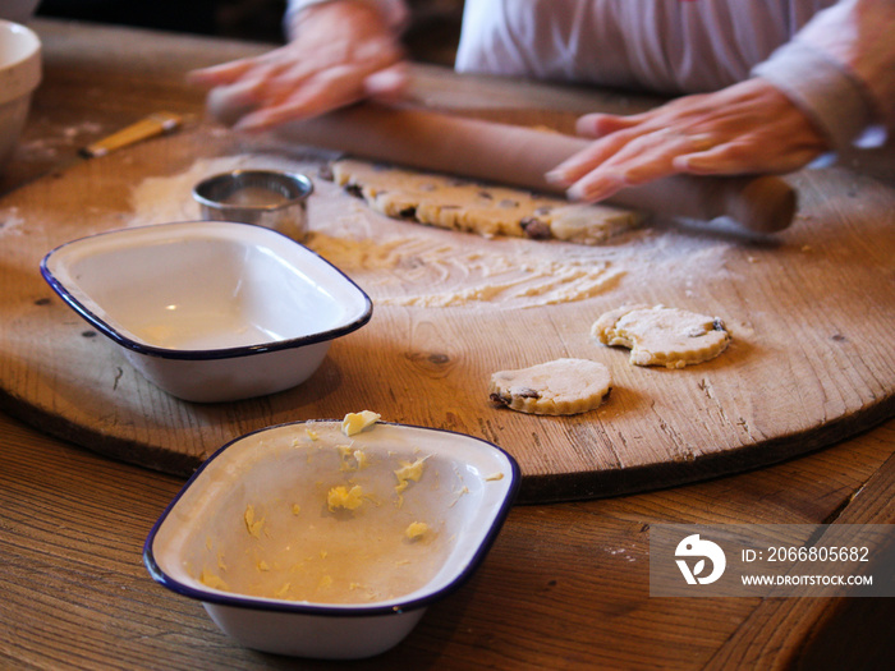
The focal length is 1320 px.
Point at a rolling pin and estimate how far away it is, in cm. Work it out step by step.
Pixel: (531, 160)
Endpoints: (285, 125), (792, 210)
Size in pixels = √((792 - 285)² + (210 - 125)²) = 514 px
True size ≈ 36.0 cm
Distance from the camera = focal length · true size / size in pixels = 1320 · 36.0 / 514 = 92.5 cm
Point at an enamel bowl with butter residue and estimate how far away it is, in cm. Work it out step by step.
Pixel: (333, 533)
Endpoints: (148, 569), (514, 495)
Size in pixels = √((514 - 148)² + (569 - 495)²) = 373 px
True size ≈ 17.0 cm
Distance from the camera = focal length · true size / size in pixels = 1320 · 17.0 / 373 = 60.2 cm
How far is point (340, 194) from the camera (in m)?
0.94
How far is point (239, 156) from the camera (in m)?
0.99
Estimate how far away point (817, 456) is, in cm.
68.0
